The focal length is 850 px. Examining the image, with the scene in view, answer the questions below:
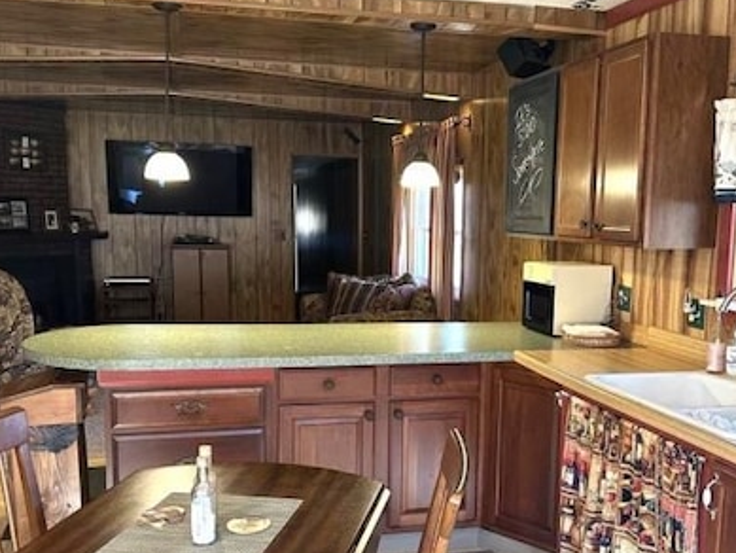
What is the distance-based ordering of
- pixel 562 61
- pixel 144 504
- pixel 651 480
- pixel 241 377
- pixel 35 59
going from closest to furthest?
pixel 144 504 → pixel 651 480 → pixel 241 377 → pixel 562 61 → pixel 35 59

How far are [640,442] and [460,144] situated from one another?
373 cm

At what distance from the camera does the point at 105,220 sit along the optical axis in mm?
9882

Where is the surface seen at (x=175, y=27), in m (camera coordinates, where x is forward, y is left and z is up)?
(4.76, 1.03, 1.33)

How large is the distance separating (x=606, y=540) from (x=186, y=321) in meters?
7.70

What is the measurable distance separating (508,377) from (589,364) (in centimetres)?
49

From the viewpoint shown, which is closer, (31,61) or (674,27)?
(674,27)

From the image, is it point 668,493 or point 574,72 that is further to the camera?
point 574,72

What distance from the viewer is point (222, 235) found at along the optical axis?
33.4 feet

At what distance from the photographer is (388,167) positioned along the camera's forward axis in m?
9.26

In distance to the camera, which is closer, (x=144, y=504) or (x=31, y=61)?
(x=144, y=504)

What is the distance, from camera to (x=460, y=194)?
603 centimetres

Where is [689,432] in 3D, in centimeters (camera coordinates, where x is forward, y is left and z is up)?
(223, -86, -42)

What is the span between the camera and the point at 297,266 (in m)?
10.3

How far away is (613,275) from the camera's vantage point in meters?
3.85

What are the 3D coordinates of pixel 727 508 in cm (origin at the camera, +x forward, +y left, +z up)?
(210, -92, -59)

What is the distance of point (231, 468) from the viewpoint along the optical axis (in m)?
2.37

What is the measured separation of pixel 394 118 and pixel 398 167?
2.47 feet

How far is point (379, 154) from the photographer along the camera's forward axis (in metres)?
9.67

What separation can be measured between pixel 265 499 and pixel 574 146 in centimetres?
225

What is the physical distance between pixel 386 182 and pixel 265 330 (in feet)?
18.1

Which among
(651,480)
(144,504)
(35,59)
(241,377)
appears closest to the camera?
(144,504)

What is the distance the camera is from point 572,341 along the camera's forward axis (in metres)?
3.65
